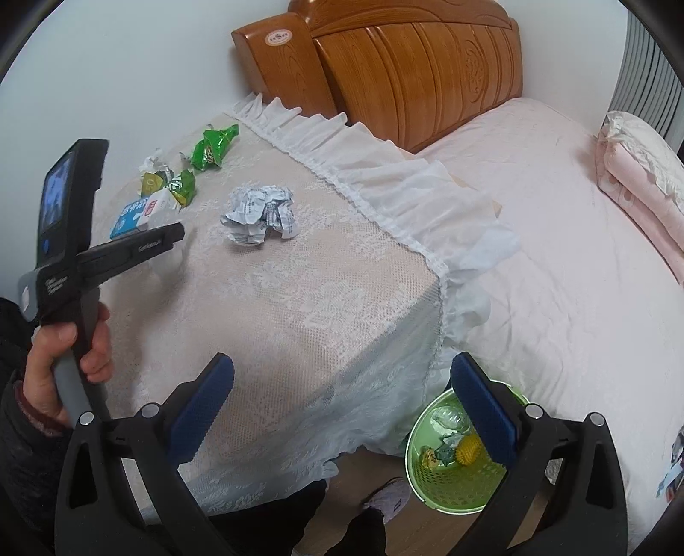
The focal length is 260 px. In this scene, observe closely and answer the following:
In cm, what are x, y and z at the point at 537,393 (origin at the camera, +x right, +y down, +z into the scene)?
(41.2, 23.5, 40.3)

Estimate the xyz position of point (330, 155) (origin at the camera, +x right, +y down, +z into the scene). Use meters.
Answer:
(-0.013, -0.152, 0.293)

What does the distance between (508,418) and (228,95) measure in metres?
0.678

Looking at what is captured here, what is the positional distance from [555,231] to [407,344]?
66.0cm

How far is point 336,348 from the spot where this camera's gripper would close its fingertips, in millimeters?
62

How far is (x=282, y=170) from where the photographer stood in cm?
30.6

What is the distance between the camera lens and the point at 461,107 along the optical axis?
72.6 centimetres

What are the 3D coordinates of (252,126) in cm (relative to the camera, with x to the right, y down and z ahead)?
(-15.9, -27.8, 39.4)

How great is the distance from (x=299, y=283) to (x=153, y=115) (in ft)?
1.707

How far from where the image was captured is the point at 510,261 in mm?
534

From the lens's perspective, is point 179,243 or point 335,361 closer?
point 335,361

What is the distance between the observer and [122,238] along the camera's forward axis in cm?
12.7

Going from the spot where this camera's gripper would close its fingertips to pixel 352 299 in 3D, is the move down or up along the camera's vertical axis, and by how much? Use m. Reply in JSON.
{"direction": "up", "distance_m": 0.023}

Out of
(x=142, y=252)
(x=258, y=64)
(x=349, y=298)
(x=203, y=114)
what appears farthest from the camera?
(x=203, y=114)

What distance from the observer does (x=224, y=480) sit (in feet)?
0.624

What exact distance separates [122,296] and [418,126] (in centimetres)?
81.7

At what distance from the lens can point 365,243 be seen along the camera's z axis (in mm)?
229

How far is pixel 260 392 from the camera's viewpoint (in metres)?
0.182

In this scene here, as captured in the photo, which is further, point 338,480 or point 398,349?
point 338,480

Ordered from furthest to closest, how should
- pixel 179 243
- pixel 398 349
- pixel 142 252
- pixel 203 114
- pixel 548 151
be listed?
pixel 548 151 → pixel 203 114 → pixel 179 243 → pixel 398 349 → pixel 142 252

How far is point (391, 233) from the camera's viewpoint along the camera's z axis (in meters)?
0.226

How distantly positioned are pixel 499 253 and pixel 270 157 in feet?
1.008

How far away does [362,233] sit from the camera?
23.5 cm

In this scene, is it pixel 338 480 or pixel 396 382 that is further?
pixel 338 480

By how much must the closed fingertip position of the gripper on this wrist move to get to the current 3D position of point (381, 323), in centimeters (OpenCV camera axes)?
(2.9, -0.5, 6.4)

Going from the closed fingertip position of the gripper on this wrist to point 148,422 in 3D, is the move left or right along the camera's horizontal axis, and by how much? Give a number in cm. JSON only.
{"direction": "left", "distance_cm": 6.3}

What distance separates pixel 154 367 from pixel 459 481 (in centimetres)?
64.8
